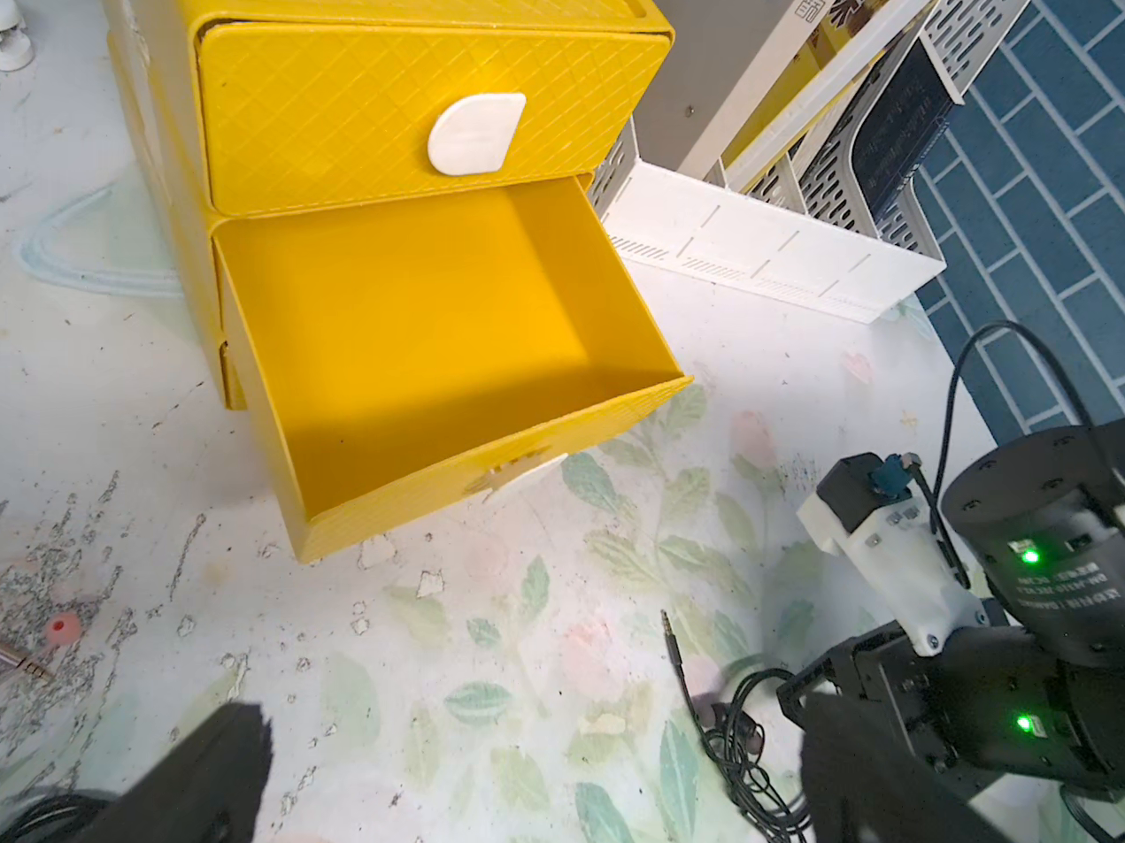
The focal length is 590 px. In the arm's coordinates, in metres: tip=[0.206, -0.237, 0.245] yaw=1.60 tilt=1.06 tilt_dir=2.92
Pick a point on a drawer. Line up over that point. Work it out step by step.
Drawer: pixel (435, 317)
Going straight down, the gripper lands at: (331, 739)
Gap right in the image: about 0.011 m
Gap up in the image: about 0.173 m
Image right, in the arm's axes = (cos(yaw), sin(yaw)) = (cos(1.60), sin(1.60)) = (-0.029, 1.000)
Image up, in the arm's axes = (-sin(yaw), cos(yaw)) = (-1.000, -0.029)
Move = gap right * image right + gap up * image up = 0.011 * (-0.029, 1.000) + 0.173 * (-1.000, -0.029) = (-0.173, 0.006) m
Goal = tip + move = (0.206, -0.237) + (-0.173, 0.006) = (0.033, -0.231) m
Length of the move = sqrt((-0.173)^2 + 0.006^2) = 0.173 m
Lined up already (within 0.02 m)? 0.173 >= 0.02, so no
